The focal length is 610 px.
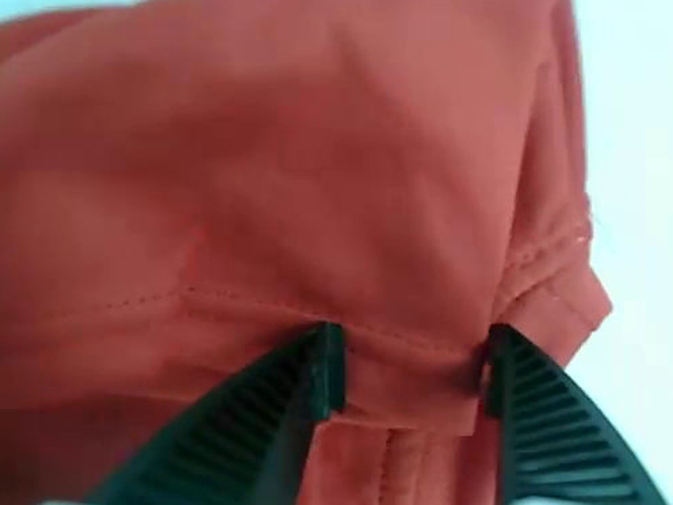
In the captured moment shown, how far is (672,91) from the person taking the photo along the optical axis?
12.2 centimetres

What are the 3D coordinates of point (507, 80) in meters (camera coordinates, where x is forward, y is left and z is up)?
(0.117, -0.033, 0.033)

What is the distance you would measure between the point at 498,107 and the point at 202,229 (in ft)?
0.212

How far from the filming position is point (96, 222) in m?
0.124

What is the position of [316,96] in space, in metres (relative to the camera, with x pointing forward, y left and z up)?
(0.117, 0.004, 0.030)

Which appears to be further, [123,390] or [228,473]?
[123,390]

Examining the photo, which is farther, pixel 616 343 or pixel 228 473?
pixel 616 343

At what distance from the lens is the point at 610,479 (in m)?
0.085

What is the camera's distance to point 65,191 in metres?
0.121

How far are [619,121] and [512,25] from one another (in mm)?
31

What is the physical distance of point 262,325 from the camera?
0.133 m

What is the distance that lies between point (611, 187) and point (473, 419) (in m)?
0.057

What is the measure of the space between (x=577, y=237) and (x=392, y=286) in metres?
0.040

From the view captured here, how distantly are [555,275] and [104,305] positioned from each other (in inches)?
3.68

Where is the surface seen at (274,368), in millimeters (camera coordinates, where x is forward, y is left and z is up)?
(115, 12, -22)

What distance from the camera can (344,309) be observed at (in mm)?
132

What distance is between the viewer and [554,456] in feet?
0.295

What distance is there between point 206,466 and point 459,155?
7.2cm

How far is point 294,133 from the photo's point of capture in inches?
4.72

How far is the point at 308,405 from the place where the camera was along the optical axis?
11.7cm
